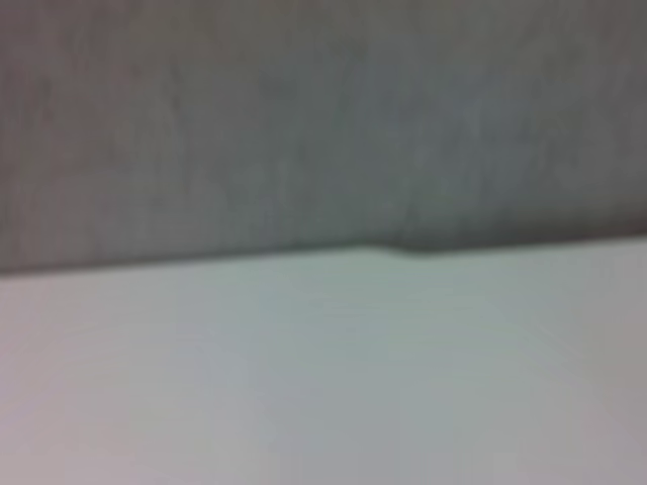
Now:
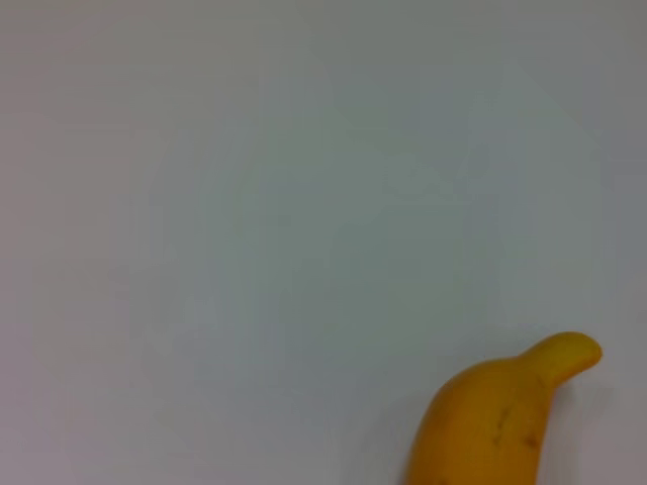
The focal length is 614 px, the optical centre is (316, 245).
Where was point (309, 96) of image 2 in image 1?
[271, 386]
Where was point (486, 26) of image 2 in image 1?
[403, 306]
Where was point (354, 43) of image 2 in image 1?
[301, 334]
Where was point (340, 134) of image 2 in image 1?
[303, 418]
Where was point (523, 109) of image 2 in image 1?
[447, 374]
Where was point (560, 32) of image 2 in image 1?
[461, 304]
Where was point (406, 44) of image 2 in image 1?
[343, 329]
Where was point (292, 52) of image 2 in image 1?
[251, 348]
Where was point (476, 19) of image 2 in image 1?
[394, 301]
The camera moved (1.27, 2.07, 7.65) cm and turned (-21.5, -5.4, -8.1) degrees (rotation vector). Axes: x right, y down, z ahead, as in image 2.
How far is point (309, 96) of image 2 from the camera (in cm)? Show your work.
Match in image 1: (271, 386)
Lens distortion: small
Corrected for the turn = (271, 386) rotated by (21.5, 5.4, 8.1) degrees = (327, 150)
Parallax in y = 150 − 96 = 54 px
Pixels from centre = 150 − 245 = -95 px
Depth = (focal length × move down − pixels from centre × move ahead) / parallax = (614 × 2.07 − (-95) × 7.65) / 54 = (1270.98 − (-726.75)) / 54 = 1997.73 / 54 = 37.0 cm
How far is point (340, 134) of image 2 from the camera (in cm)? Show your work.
Match in image 1: (303, 418)
Lens distortion: small
Corrected for the turn = (303, 418) rotated by (21.5, 5.4, 8.1) degrees = (354, 184)
Parallax in y = 184 − 134 = 50 px
Pixels from centre = 184 − 245 = -61 px
Depth = (focal length × move down − pixels from centre × move ahead) / parallax = (614 × 2.07 − (-61) × 7.65) / 50 = (1270.98 − (-466.65)) / 50 = 1737.63 / 50 = 34.8 cm
